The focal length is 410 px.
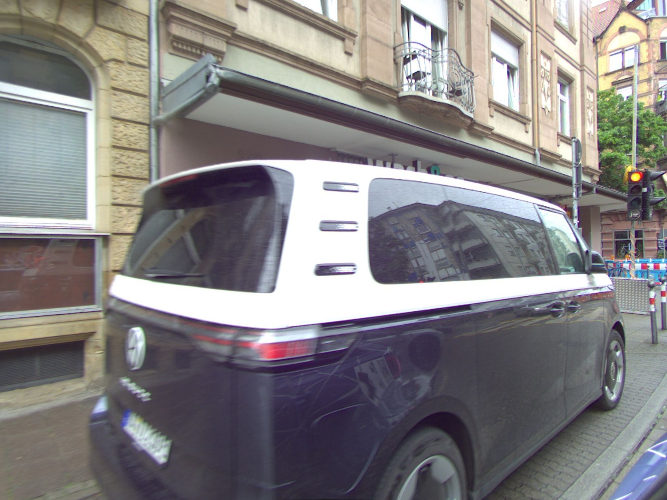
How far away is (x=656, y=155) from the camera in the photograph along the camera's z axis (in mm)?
26747

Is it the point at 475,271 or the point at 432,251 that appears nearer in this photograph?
the point at 432,251

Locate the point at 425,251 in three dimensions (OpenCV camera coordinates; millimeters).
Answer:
(513, 6, 2312)

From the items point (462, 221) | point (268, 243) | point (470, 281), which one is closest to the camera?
point (268, 243)

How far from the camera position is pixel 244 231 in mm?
1559

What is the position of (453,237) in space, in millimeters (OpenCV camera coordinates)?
(603, -63, 2081)

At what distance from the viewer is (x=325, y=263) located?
3.85m

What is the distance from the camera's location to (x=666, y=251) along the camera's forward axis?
1220 inches

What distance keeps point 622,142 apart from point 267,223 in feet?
111

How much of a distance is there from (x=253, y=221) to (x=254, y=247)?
0.12m

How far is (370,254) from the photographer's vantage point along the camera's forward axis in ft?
7.33

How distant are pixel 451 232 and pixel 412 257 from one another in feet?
0.88

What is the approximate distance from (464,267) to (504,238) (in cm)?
36

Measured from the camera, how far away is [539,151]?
11812 mm

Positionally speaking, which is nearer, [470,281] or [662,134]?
[470,281]

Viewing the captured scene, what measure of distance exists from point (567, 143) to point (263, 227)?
14579 millimetres

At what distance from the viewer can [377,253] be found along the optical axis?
2.20 meters

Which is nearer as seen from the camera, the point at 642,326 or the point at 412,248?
the point at 412,248

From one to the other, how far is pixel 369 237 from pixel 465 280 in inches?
66.9

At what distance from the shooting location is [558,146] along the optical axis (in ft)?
42.9

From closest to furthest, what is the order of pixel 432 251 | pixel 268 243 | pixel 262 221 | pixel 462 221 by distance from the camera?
pixel 268 243, pixel 262 221, pixel 432 251, pixel 462 221

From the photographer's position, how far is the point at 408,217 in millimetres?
1914

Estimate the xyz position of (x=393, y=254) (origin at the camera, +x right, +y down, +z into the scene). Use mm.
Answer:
(301, 20, 2071)
